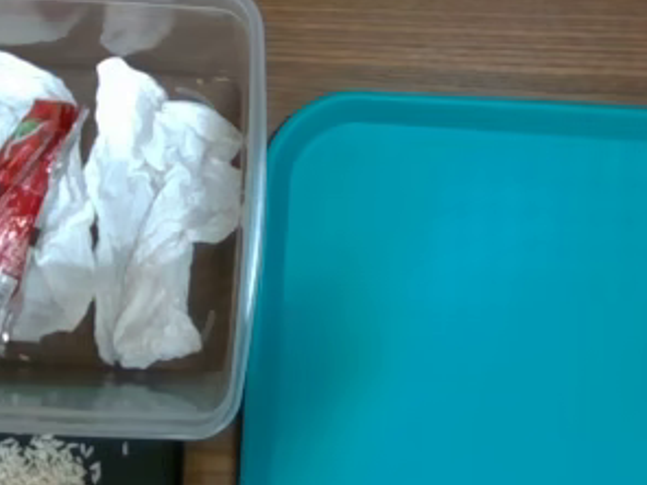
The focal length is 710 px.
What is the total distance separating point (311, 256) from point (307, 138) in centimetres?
6.3

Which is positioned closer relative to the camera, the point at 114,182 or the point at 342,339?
the point at 114,182

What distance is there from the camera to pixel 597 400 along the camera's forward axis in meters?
0.386

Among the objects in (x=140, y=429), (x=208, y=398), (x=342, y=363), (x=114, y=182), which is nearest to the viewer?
(x=140, y=429)

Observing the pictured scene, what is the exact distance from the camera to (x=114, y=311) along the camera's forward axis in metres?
0.356

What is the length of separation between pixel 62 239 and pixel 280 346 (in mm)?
126

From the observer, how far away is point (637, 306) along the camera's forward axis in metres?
0.389

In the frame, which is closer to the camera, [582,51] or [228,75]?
[228,75]

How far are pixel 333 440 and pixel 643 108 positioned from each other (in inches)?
9.34

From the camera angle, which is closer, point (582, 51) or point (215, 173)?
point (215, 173)

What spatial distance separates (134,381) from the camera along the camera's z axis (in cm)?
36.0

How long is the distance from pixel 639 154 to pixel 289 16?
0.200 meters

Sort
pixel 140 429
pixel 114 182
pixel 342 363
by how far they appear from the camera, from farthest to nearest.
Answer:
pixel 342 363 > pixel 114 182 > pixel 140 429

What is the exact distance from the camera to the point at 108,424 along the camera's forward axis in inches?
11.11

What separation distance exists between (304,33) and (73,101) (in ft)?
0.420

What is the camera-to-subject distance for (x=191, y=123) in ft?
1.179

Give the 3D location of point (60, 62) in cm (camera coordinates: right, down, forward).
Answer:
(-13.6, -9.3, 36.0)

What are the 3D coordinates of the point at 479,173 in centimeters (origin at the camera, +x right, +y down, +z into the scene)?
(8.2, -3.6, 38.7)

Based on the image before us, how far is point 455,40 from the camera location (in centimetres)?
39.3

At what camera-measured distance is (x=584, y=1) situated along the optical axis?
39.8 cm

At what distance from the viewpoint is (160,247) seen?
1.173ft

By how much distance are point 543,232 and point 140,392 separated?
0.225 metres

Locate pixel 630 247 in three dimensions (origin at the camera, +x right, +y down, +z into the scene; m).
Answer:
(0.162, 0.003, 0.390)
